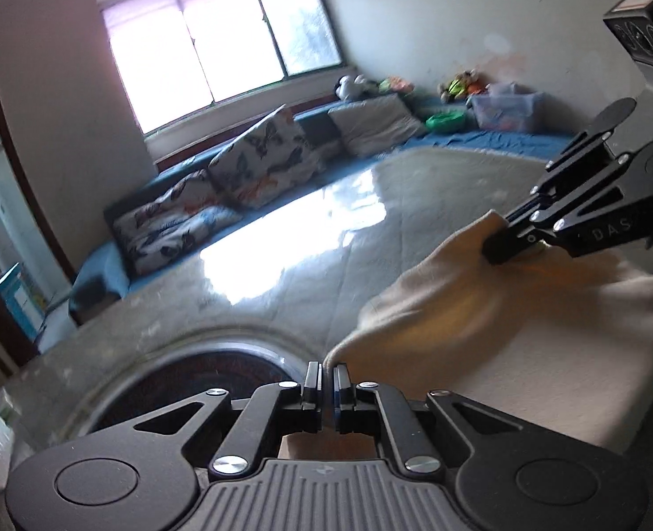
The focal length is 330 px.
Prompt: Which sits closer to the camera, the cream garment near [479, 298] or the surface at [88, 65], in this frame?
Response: cream garment near [479, 298]

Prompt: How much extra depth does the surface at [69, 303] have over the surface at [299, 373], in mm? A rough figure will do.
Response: 764

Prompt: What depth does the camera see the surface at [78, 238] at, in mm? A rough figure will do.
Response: 1566

